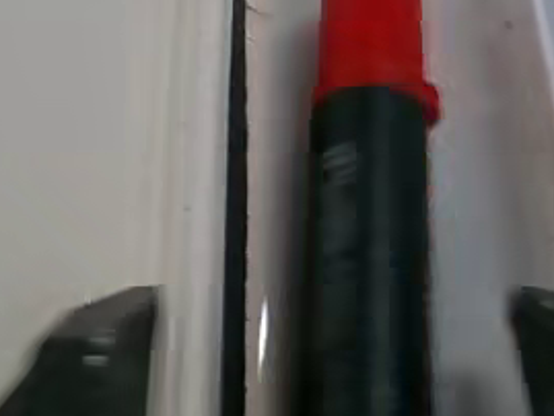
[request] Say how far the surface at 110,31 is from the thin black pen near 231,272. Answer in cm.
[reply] 3.9 centimetres
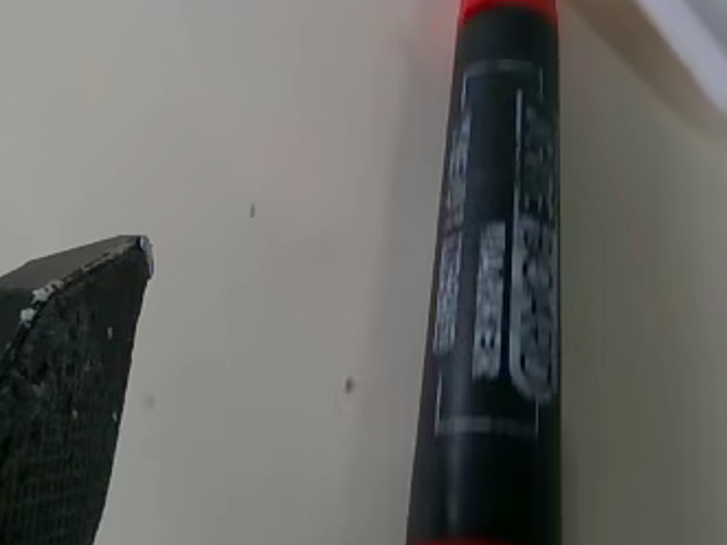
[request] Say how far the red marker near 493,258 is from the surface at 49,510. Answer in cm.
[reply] 7.3 centimetres
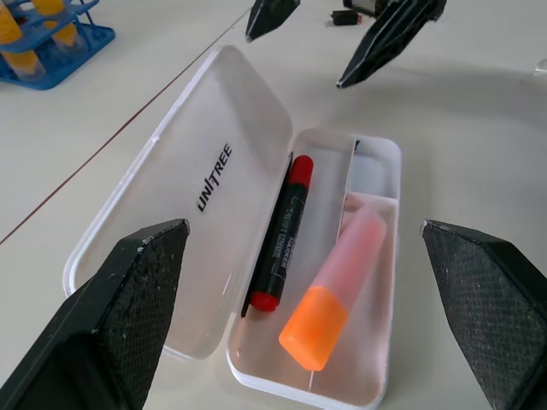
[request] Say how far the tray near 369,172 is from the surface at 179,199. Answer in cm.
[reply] 15.7 centimetres
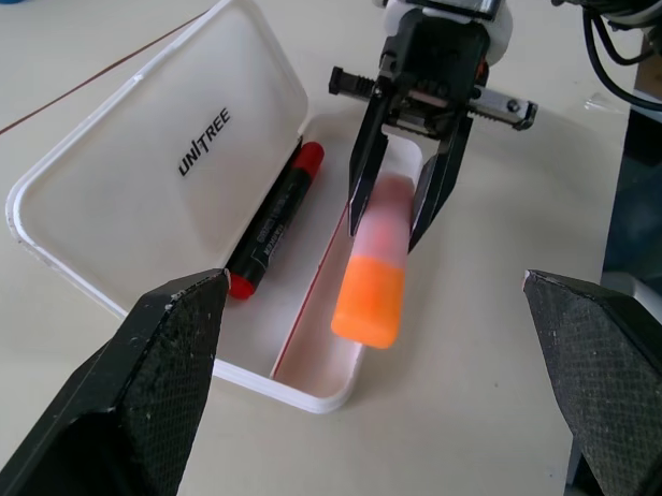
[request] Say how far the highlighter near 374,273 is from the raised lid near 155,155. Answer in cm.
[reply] 11.7 centimetres
